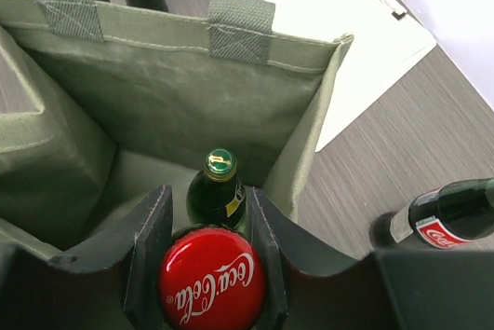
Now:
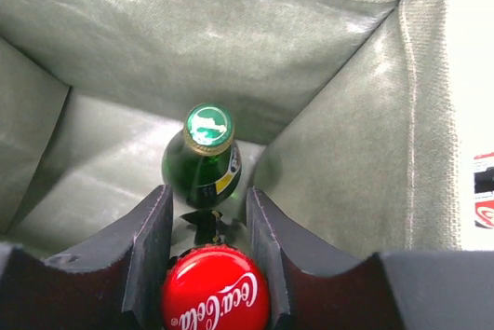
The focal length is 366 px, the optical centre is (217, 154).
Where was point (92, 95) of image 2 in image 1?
[134, 151]
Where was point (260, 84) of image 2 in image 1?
[258, 129]
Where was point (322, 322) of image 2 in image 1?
on the gripper
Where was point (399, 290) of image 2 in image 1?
on the gripper
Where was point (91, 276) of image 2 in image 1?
on the gripper
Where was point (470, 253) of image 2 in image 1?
on the gripper
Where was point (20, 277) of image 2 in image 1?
on the gripper
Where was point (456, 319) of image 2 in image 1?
on the gripper
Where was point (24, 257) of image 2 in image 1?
on the gripper
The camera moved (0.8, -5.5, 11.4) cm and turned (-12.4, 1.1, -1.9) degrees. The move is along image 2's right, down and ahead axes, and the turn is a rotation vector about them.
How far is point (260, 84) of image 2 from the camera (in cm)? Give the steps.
In image 1: (258, 129)
Lens distortion: small
Corrected for the turn = (258, 129) rotated by (12.4, -1.1, 1.9) degrees = (255, 48)
Parallax in y = 48 - 84 = -36 px
Pixels from centre = 48 - 154 = -106 px
Depth = (focal length * move down - pixels from centre * move ahead) / parallax = (366 * (-5.5) - (-106) * 11.4) / (-36) = (-2013 - (-1208.4)) / (-36) = -804.6 / (-36) = 22.4 cm
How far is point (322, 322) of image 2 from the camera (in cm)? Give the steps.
In image 1: it moves with the camera, so can't triangulate
Estimated depth: about 5.6 cm
